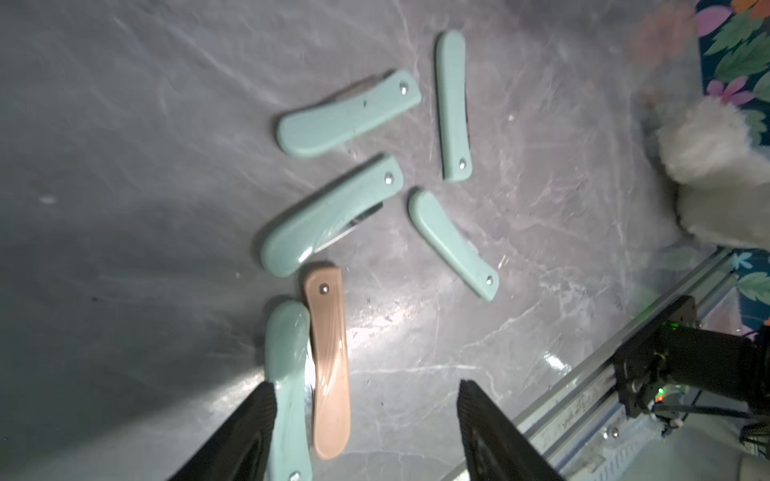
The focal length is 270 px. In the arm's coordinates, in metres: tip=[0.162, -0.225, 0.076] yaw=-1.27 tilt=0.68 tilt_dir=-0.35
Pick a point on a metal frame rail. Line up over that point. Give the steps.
Metal frame rail: pixel (604, 396)
Spot straight below the gripper: (325, 345)
Error right in the picture ≈ 0.300 m
Error up in the picture ≈ -0.090 m
Picture right, in the arm's axes = (cos(yaw), sin(yaw)) = (cos(-1.27), sin(-1.27)) = (0.296, -0.955)
Picture up, in the arm's axes = (-sin(yaw), cos(yaw)) = (0.955, 0.296)
Move = error right × picture right + error up × picture up = 0.300 × (0.296, -0.955) + (-0.090) × (0.955, 0.296) = (0.003, -0.313) m
Goal = tip + move = (0.162, -0.225) + (0.003, -0.313) = (0.165, -0.538) m
Length of the move = √(0.003² + (-0.313)²) = 0.313 m
Lined up already (within 0.02 m)? 0.313 ≥ 0.02, so no
